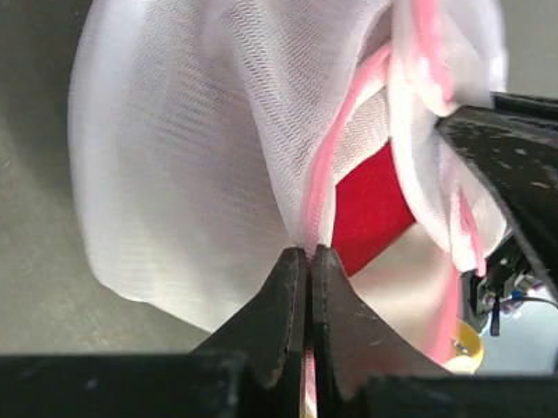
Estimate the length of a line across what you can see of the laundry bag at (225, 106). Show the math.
Physical size ~ 11.1 cm
Edge pixels: (70, 105), (452, 108)
Apparent size = sqrt((452 - 70)**2 + (108 - 105)**2) = 382 px
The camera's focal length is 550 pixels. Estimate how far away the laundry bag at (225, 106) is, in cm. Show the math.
Distance from the camera = focal length * physical size / apparent size = 550 * 11.1 / 382 = 16.0 cm
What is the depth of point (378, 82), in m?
0.159
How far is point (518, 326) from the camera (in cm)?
65.8
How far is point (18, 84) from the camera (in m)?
0.169
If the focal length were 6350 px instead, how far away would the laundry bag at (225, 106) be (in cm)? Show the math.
Distance from the camera = focal length * physical size / apparent size = 6350 * 11.1 / 382 = 184.5 cm
